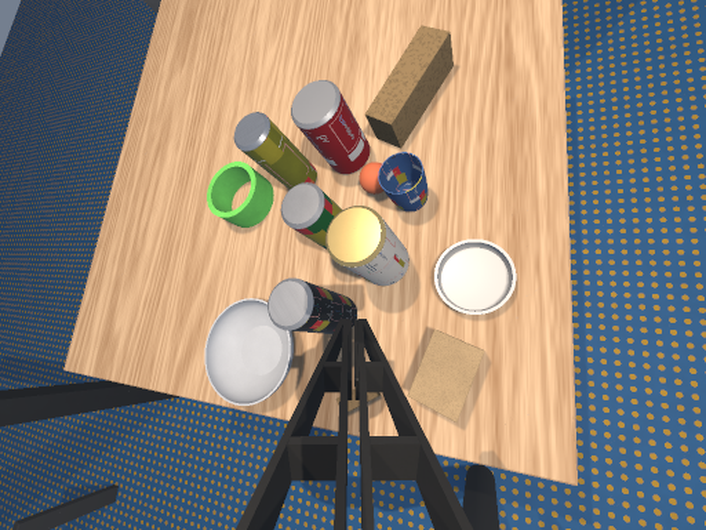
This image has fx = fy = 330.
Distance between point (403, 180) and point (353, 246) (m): 0.167 m
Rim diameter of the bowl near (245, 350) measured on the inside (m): 0.135 m
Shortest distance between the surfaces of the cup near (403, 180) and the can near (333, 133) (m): 0.063 m
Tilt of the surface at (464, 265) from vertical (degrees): 90 deg
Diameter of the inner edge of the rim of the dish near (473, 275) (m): 0.082 m
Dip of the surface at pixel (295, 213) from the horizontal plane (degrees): 0 deg
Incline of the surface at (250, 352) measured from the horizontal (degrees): 0 deg
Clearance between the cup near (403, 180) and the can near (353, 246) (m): 0.037 m
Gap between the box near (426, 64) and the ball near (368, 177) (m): 0.040 m
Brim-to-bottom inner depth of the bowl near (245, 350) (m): 0.035 m
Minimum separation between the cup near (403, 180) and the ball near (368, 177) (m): 0.006 m
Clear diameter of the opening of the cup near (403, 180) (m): 0.051 m
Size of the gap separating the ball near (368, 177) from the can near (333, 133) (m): 0.018 m
